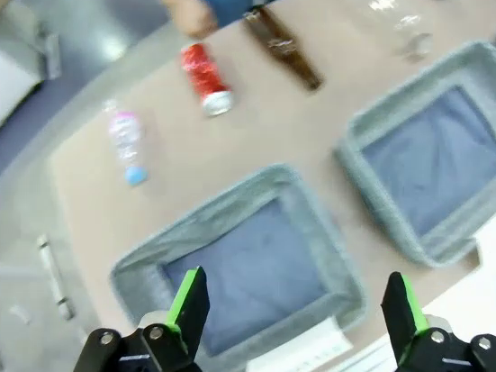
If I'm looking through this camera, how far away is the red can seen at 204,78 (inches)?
19.5in.
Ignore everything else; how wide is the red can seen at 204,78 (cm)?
4.8cm.
